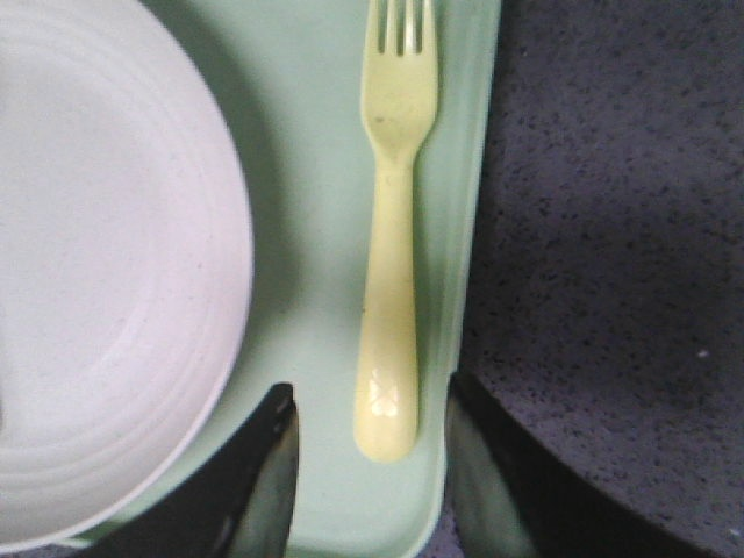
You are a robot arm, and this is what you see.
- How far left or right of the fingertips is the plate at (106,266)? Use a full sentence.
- Relative to the jaws, the side-to-side position of the plate at (106,266) is 95 mm to the left.
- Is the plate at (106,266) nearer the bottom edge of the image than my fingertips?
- No.
